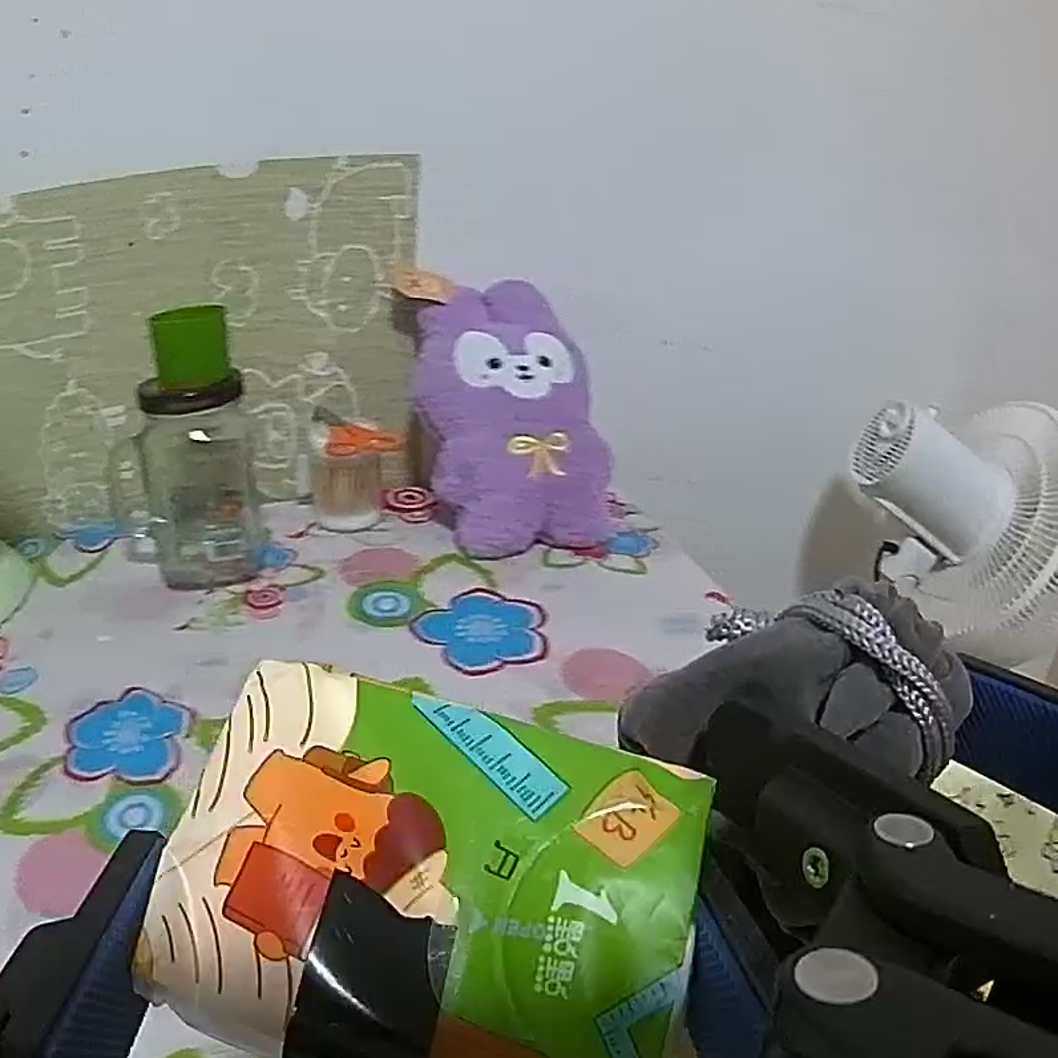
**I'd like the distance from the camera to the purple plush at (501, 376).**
0.570 metres.

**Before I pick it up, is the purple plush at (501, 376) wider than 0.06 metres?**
Yes

